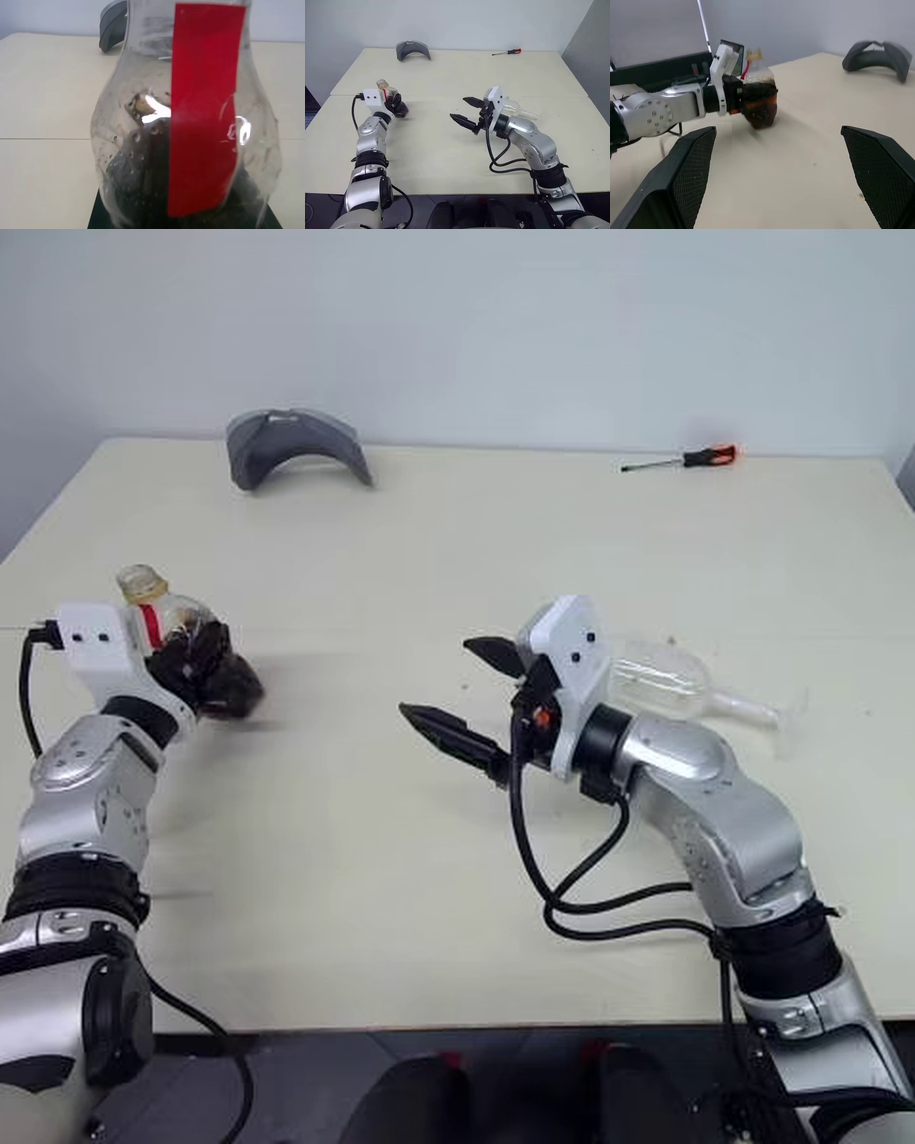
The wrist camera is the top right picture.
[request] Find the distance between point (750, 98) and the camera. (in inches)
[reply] It's about 13.4 inches away.
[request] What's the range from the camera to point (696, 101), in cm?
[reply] Roughly 30.2 centimetres.
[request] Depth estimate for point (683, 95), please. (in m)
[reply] 0.285 metres, roughly.
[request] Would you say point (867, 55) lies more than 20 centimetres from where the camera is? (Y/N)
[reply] Y
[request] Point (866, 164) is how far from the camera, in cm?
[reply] Its depth is about 8.0 centimetres.
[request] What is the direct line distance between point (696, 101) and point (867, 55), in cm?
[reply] It comes to 51.5 centimetres.
